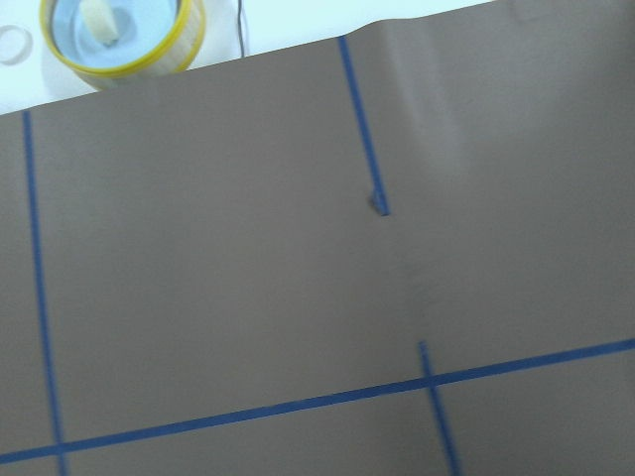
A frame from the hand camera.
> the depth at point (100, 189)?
About 53.1 centimeters
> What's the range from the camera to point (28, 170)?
About 54.5 centimeters
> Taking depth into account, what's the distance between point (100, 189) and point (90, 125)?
About 8.2 centimeters
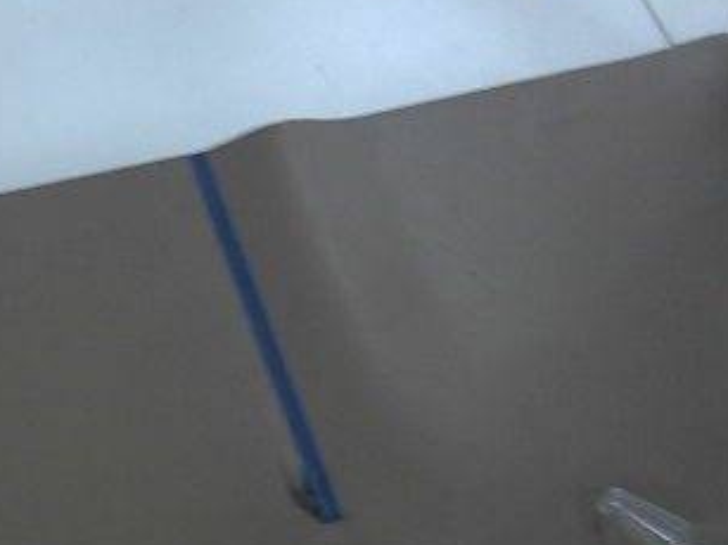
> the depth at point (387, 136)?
About 64.2 centimeters
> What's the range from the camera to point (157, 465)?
About 51.3 centimeters
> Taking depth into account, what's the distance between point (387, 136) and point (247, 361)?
About 16.7 centimeters
